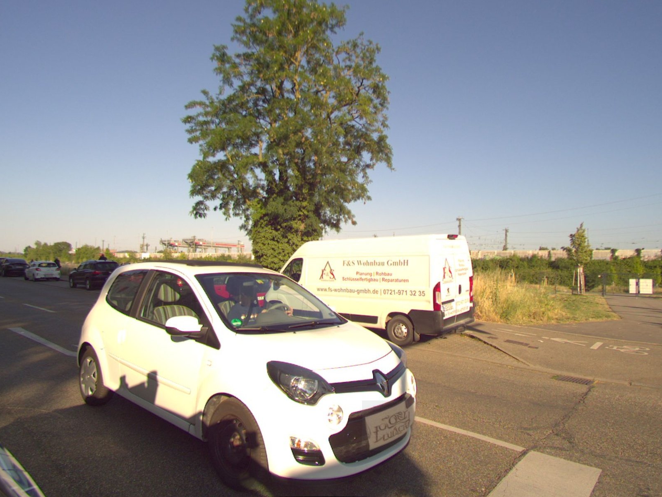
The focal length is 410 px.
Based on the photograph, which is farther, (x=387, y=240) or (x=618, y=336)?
(x=618, y=336)

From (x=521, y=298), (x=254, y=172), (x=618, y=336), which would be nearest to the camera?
(x=618, y=336)

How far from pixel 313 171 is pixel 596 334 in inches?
588

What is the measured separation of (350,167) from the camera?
22.0m

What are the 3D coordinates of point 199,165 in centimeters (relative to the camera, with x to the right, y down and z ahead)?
(-634, -388, 1979)

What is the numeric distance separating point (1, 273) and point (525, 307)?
136 ft

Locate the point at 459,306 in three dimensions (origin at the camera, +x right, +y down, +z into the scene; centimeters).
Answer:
(294, 129, 952)

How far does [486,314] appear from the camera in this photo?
12717 millimetres

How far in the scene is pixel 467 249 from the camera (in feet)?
33.2

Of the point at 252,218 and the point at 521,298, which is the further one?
the point at 252,218

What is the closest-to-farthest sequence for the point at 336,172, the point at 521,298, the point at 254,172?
the point at 521,298
the point at 336,172
the point at 254,172

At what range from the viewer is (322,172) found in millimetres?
20970

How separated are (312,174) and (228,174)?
19.2ft

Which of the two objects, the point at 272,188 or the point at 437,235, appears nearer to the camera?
the point at 437,235

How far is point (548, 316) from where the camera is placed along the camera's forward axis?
44.4 feet

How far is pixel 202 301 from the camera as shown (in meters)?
4.77

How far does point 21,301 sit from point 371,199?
16037 mm

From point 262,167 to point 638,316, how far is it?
17.0 metres

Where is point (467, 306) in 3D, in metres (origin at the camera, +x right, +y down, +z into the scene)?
(3.22, 1.32, 9.85)

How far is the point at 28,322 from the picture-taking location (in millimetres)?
9714

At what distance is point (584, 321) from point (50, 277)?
108 ft

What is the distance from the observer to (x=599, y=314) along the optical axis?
16327mm

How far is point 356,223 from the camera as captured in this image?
22093 mm
